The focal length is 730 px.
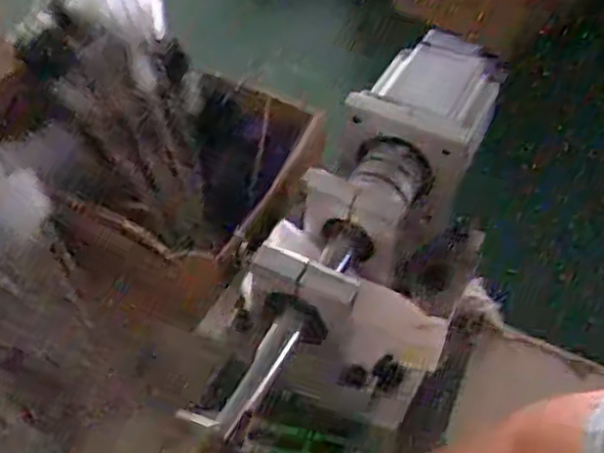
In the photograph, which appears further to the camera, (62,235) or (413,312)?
(62,235)

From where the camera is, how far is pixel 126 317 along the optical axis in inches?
20.17

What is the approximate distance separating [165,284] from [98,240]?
0.063m

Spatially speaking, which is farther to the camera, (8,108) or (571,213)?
(8,108)

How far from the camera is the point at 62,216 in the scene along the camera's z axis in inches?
21.08

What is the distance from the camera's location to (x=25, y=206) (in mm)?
529

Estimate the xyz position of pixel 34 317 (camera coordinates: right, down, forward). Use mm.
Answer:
(-185, 63, 500)

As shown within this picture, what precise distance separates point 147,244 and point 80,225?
0.053 meters

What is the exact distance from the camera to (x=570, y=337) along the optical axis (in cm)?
55.2

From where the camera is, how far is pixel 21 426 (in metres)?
0.467

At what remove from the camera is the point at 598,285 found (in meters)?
0.519

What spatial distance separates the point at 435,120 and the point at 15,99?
1.265ft

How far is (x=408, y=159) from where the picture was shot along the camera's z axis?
0.489m

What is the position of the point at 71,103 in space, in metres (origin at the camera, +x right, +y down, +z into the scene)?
(-0.209, -0.112, 0.649)

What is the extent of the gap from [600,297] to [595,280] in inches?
0.69

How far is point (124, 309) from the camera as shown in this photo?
0.515 meters

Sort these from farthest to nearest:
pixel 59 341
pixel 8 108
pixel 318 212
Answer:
1. pixel 8 108
2. pixel 59 341
3. pixel 318 212

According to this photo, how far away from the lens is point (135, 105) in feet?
2.102

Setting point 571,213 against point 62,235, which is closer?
point 571,213

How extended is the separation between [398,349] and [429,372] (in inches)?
1.03

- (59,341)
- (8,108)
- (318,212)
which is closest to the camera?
(318,212)

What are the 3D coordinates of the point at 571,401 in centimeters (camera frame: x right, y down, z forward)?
(14.0, 9.1, 38.8)

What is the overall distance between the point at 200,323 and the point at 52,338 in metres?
0.103
